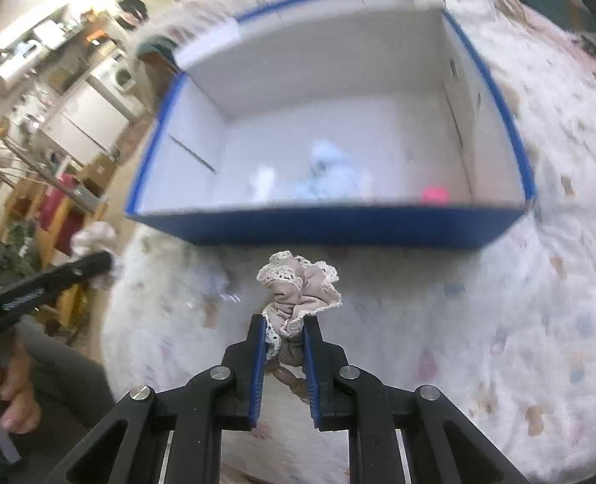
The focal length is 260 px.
How far away from the viewer does the surface at (396,170) sit? Round it.
=> around 10 inches
What's the distance from my viewpoint to the surface at (424,378)? Round it.
=> around 7 inches
How far off is the surface at (191,403) from the surface at (341,468)? Round it.
=> around 7 inches
From where this photo was taken, how far away is the surface at (191,403)? Round it.
=> around 2 inches
Estimate the true distance between the surface at (507,263) and the surface at (424,378). Round it.
=> around 5 inches
